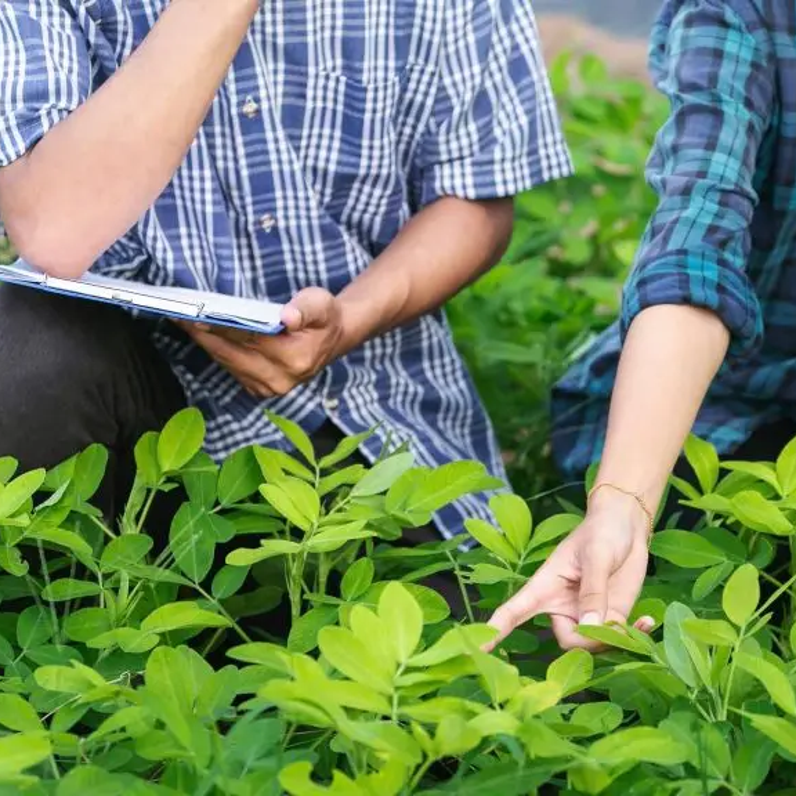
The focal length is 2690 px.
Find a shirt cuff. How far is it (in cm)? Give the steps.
Location: (698, 293)
Edge pixels: (630, 275), (762, 317)
Span in pixels = sqrt((762 - 630)**2 + (317 - 275)**2) = 139 px
Real span ~ 11.8 cm
Distance from the camera = focal length * real span / span in pixels = 2690 * 11.8 / 139 = 228.4 cm
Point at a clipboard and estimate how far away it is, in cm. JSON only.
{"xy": [148, 296], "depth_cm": 222.8}
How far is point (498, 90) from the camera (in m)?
2.515
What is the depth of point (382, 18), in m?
2.448
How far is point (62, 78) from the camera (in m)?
2.309
